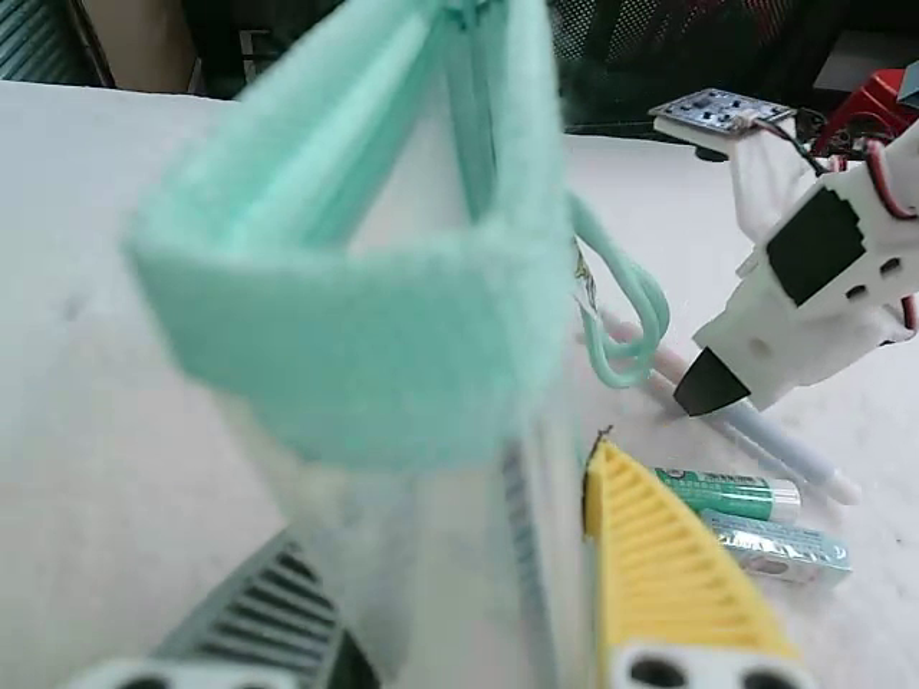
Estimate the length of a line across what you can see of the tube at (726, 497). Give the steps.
True span ≈ 1.6 cm
Opposite edges: (725, 513), (729, 475)
Span in pixels = √((729 - 725)² + (513 - 475)²) = 38 px
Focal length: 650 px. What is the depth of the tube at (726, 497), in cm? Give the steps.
Depth = focal length × true span / span in pixels = 650 × 1.6 / 38 = 27.4 cm
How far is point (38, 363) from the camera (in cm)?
29.1
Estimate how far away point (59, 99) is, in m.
0.449
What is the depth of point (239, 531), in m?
0.245
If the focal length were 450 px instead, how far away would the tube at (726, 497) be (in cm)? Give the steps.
Depth = focal length × true span / span in pixels = 450 × 1.6 / 38 = 18.9 cm
